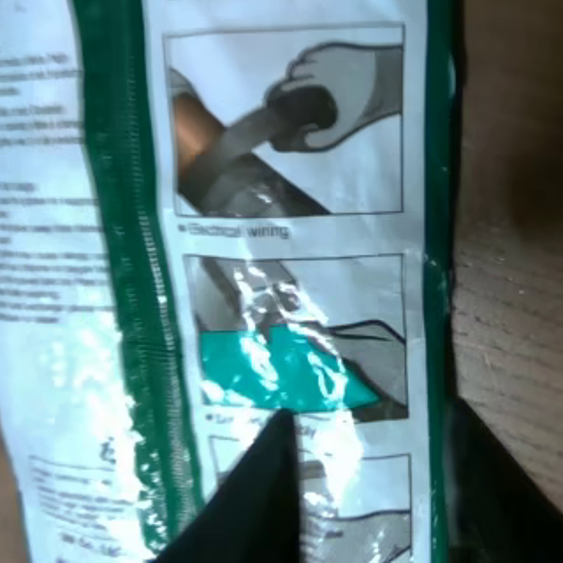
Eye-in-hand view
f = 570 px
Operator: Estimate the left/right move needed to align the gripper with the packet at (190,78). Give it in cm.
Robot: left: 3.6 centimetres
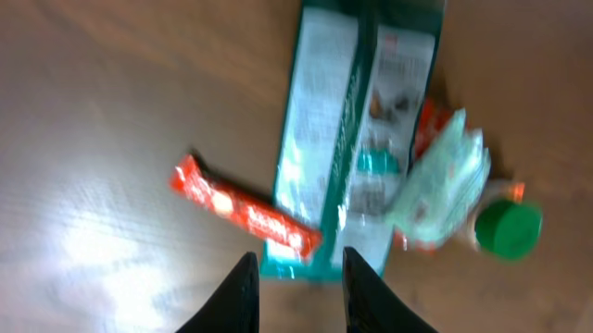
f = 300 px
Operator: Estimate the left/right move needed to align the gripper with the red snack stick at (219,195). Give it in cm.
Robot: left: 7.1 centimetres
